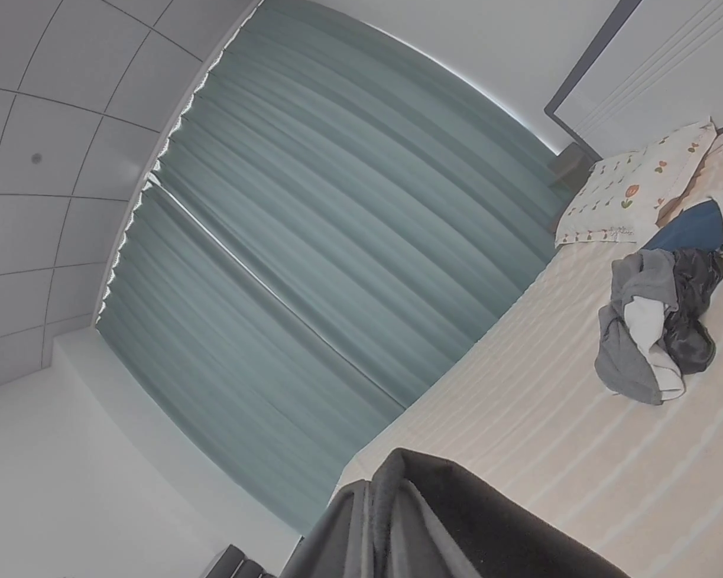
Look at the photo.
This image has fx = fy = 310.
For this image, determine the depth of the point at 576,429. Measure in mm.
That's 439 millimeters.

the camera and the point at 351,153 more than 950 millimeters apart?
Yes.

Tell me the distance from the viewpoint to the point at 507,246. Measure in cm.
Estimated at 158.4 centimeters.

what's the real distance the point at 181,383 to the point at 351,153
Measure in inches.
Estimated: 85.3 inches.

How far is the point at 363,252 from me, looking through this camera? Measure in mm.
The camera is 1774 millimeters from the point at 363,252.

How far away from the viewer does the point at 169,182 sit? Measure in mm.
Maybe 2060 millimeters.

